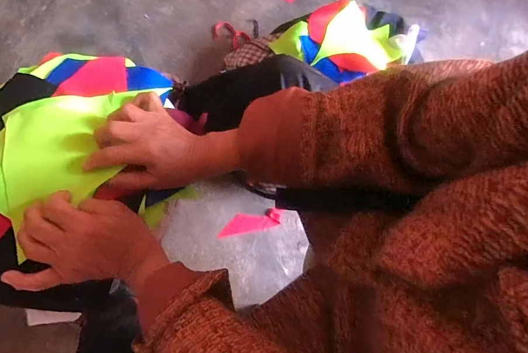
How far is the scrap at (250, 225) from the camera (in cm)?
81.5
